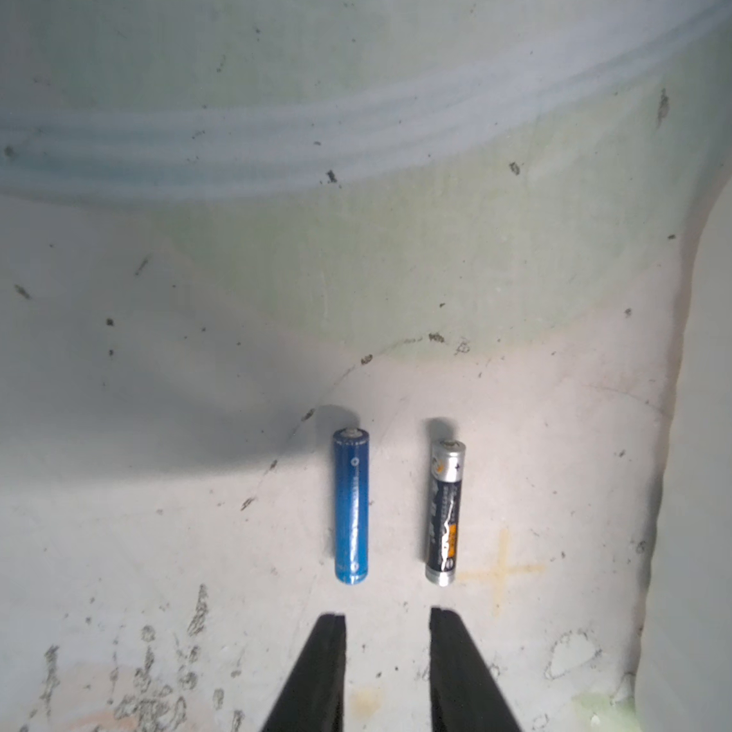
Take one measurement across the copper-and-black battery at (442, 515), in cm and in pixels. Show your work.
Real span ≈ 4.4 cm
Endpoints: (436, 584), (449, 439)
Apparent span = √((449 − 436)² + (584 − 439)²) = 146 px
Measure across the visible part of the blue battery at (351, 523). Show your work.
Real span ≈ 4.5 cm
Endpoints: (351, 427), (351, 584)
Apparent span = 584 − 427 = 157 px
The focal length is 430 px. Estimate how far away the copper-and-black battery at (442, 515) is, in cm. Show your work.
Distance from the camera = focal length × real span / apparent span = 430 × 4.4 / 146 = 13.0 cm
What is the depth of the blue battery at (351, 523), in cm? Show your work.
Distance from the camera = focal length × real span / apparent span = 430 × 4.5 / 157 = 12.3 cm
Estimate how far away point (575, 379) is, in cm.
13.6
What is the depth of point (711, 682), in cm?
12.2
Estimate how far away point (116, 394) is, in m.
0.114
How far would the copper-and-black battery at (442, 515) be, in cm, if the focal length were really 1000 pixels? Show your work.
Distance from the camera = focal length × real span / apparent span = 1000 × 4.4 / 146 = 30.1 cm
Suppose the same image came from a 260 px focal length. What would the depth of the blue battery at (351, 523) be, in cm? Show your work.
Distance from the camera = focal length × real span / apparent span = 260 × 4.5 / 157 = 7.5 cm
